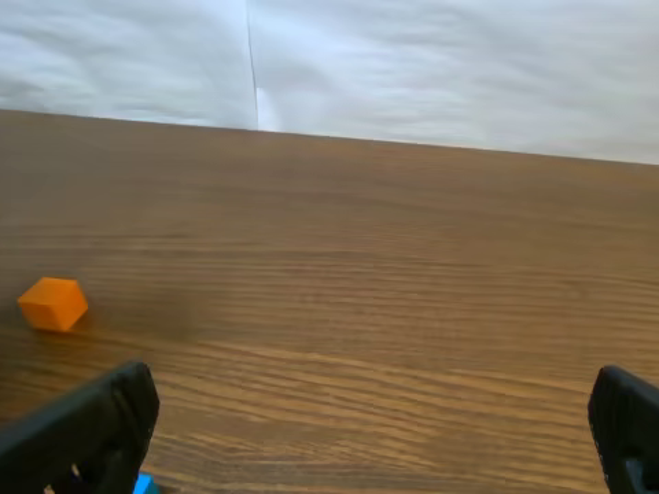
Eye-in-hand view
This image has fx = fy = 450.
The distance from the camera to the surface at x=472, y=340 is 31.4 cm.
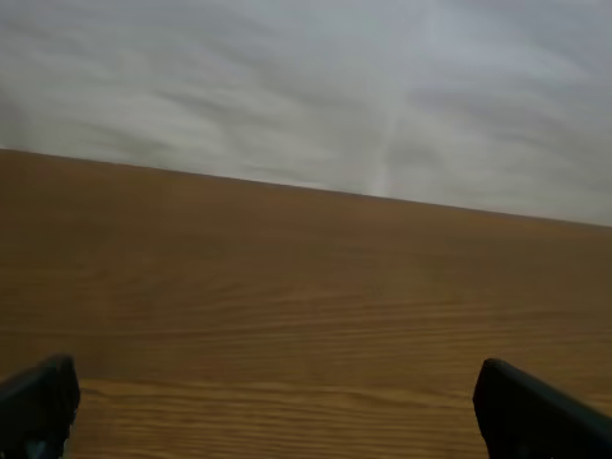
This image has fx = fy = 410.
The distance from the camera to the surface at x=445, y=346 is 39.8 cm.
